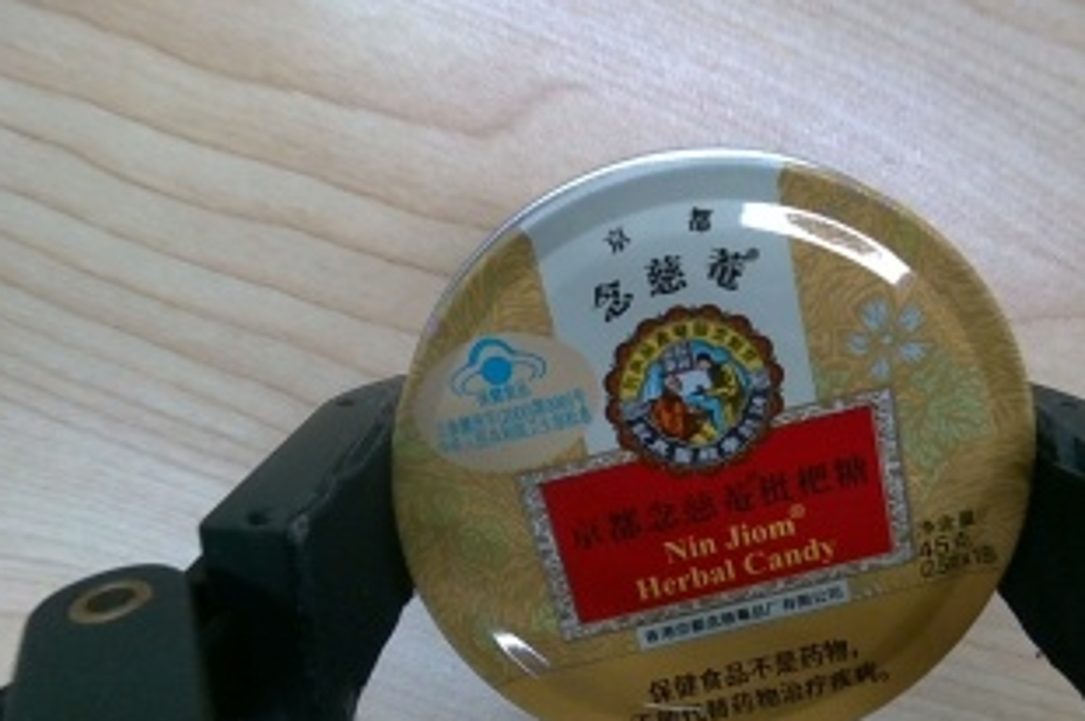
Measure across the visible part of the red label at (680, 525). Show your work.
Physical size ≈ 3.1 cm
Opposite edges: (562, 552), (883, 479)
Size in the image = √((883 - 562)² + (552 - 479)²) = 329 px
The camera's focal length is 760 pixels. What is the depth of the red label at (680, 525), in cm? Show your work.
Depth = focal length × physical size / size in the image = 760 × 3.1 / 329 = 7.2 cm
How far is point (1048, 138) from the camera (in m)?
0.124
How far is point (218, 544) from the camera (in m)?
0.063
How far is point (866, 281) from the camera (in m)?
0.067
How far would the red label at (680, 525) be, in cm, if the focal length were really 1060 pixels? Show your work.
Depth = focal length × physical size / size in the image = 1060 × 3.1 / 329 = 10.0 cm
